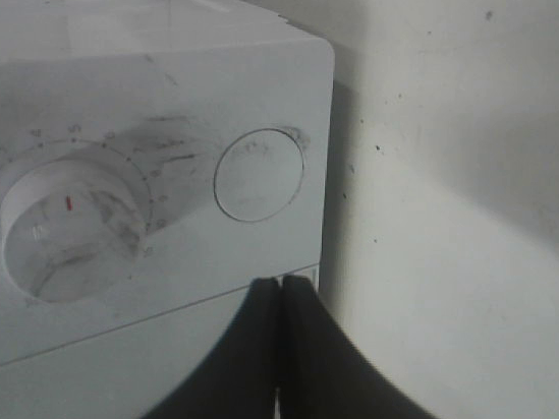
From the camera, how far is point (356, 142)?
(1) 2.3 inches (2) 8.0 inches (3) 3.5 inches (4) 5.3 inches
2
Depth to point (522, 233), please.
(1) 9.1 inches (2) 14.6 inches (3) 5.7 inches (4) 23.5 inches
3
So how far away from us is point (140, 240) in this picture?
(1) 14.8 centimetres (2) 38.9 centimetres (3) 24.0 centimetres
1
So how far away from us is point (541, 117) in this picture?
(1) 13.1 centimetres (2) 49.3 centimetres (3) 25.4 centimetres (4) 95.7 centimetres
1
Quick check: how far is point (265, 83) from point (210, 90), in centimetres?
1.9 centimetres.
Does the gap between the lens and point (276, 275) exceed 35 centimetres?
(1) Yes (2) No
2
